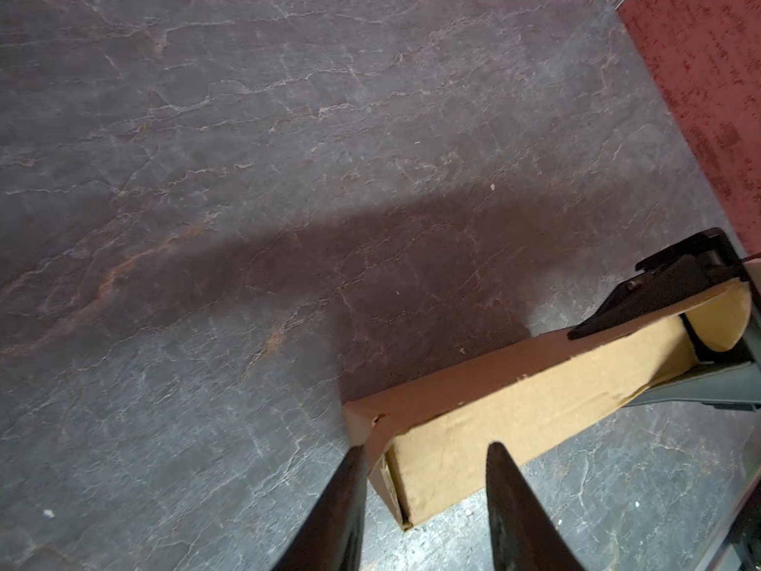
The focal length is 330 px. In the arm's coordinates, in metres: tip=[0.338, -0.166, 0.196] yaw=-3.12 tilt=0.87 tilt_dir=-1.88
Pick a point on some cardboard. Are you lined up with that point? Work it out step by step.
Cardboard: pixel (526, 394)
Where the gripper would land, going straight down: (387, 449)
Gap right in the picture ≈ 0.065 m
Gap up in the picture ≈ 0.019 m
Picture right, in the arm's axes = (cos(yaw), sin(yaw)) = (cos(-3.12), sin(-3.12)) = (-1.000, -0.022)
Picture up, in the arm's axes = (-sin(yaw), cos(yaw)) = (0.022, -1.000)
Move = gap right * picture right + gap up * picture up = 0.065 * (-1.000, -0.022) + 0.019 * (0.022, -1.000) = (-0.065, -0.020) m
Target = tip + move = (0.338, -0.166) + (-0.065, -0.020) = (0.273, -0.186) m
Distance to move = sqrt((-0.065)^2 + (-0.020)^2) = 0.068 m
Lined up (within 0.02 m)? 0.068 >= 0.02, so no
